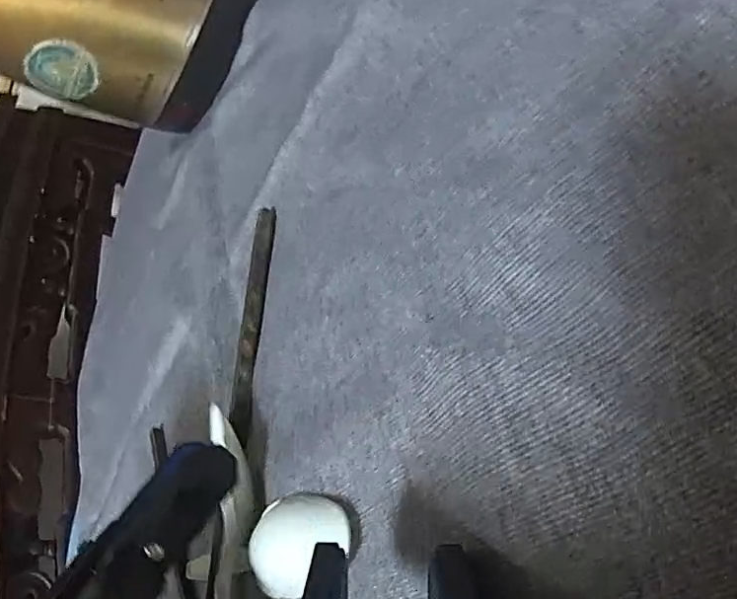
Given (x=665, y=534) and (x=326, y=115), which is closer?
(x=665, y=534)

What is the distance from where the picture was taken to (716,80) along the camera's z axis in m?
0.076

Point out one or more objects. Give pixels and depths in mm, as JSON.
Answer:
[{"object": "brass-coloured electric kettle", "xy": [81, 4], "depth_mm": 301}]

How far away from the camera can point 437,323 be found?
120mm

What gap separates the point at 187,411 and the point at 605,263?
195 mm

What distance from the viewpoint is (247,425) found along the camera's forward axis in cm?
18.8

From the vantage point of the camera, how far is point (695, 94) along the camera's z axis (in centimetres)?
8.0

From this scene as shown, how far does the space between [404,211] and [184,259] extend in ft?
0.588

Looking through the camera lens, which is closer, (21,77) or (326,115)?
(326,115)

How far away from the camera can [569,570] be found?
82mm

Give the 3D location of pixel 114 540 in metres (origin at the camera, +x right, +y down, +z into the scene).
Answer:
(-0.077, 0.069, 0.159)

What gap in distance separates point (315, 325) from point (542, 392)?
0.079 meters

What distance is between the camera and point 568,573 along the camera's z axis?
8.2 centimetres

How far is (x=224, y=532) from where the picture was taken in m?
0.181

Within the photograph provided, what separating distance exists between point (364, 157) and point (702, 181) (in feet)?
0.311

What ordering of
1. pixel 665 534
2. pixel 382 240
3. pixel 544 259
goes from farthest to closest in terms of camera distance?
1. pixel 382 240
2. pixel 544 259
3. pixel 665 534

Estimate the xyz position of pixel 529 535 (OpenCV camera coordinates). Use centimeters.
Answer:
(2.6, 3.8, 9.0)

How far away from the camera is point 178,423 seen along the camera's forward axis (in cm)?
25.0
